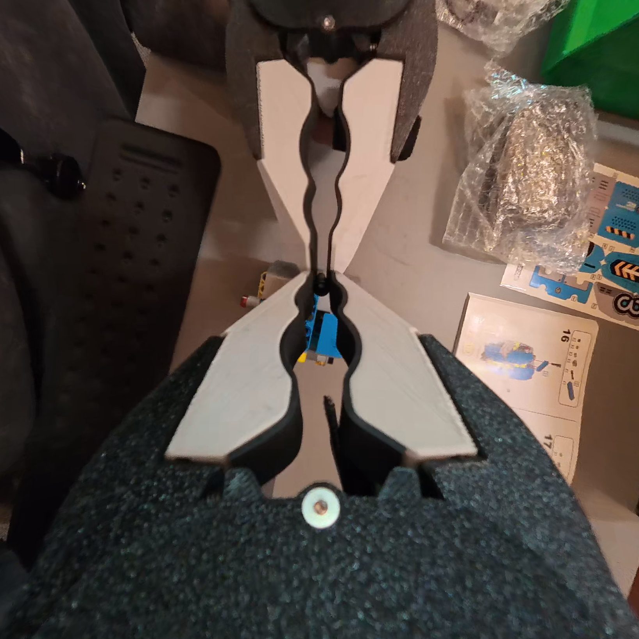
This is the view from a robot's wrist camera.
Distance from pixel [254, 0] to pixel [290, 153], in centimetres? It comes to 6 centimetres.
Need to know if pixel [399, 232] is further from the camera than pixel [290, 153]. Yes
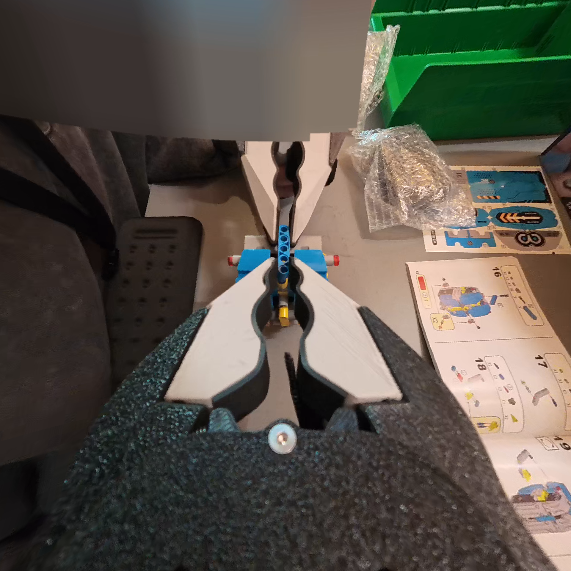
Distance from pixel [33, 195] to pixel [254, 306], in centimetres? It comes to 20 centimetres.
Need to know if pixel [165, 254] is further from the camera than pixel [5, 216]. Yes
